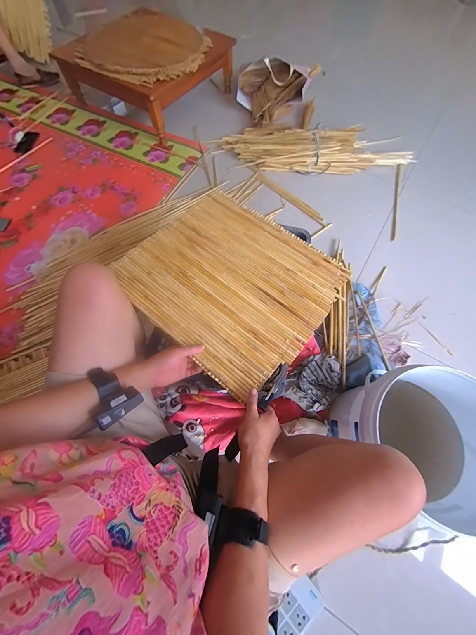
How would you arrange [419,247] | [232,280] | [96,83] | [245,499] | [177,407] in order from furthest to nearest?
[96,83] → [419,247] → [177,407] → [232,280] → [245,499]

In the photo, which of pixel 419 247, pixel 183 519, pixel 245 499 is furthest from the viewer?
pixel 419 247

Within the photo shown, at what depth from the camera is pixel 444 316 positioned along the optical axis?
920mm

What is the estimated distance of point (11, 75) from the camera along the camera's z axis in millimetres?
1598

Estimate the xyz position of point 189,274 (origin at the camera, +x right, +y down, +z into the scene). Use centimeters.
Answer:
(-12.2, -10.8, 60.0)

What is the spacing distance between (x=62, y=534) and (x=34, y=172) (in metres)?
1.652

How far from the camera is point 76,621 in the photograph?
0.549 ft

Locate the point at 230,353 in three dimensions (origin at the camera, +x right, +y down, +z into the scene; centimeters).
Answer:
(-1.6, 7.8, 51.4)

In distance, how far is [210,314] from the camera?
0.553 m

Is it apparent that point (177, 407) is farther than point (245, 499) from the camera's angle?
Yes

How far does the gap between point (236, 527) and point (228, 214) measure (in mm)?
698

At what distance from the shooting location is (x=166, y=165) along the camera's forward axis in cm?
126.4

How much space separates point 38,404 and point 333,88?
102.30 inches

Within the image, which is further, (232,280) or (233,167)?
(233,167)

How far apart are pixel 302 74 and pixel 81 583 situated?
6.812ft

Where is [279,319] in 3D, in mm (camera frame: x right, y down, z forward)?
(99, 5, 564)

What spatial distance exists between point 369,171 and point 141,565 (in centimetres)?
157.8

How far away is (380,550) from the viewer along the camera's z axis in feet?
2.148

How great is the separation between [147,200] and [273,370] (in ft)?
3.559

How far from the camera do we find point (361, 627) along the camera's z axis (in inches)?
24.46

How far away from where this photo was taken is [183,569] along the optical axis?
25.3cm

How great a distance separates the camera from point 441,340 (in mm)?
881

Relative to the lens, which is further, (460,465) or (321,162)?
(321,162)
